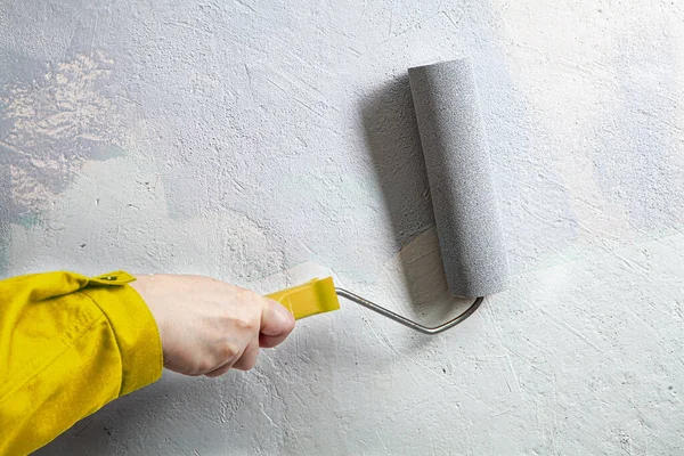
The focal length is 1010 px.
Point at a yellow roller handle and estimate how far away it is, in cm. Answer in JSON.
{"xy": [309, 298], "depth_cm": 82.0}
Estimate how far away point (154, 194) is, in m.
0.863
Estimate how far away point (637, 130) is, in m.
0.886
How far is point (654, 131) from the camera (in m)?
0.886
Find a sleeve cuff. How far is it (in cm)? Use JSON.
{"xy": [130, 332], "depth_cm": 69.5}
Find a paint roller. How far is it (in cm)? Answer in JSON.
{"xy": [448, 197], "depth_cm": 83.7}
